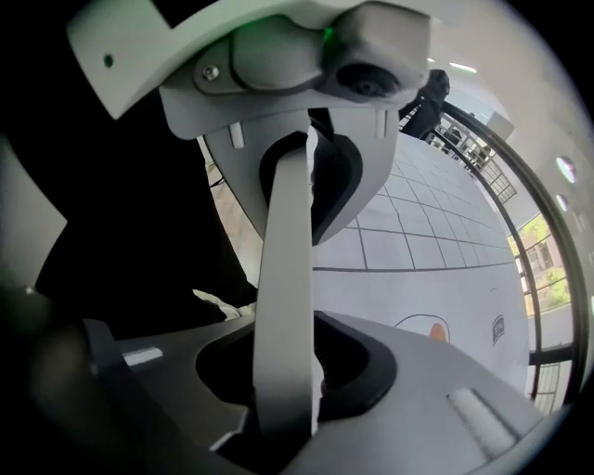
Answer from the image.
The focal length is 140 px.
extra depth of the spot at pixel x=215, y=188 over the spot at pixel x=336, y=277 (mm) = 1049
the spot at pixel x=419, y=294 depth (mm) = 123
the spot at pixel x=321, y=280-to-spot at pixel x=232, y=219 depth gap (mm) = 899
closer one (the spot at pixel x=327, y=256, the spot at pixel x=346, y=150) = spot at pixel x=346, y=150
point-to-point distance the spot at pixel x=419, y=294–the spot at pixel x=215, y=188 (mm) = 1505
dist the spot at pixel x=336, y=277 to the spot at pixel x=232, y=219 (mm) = 1070
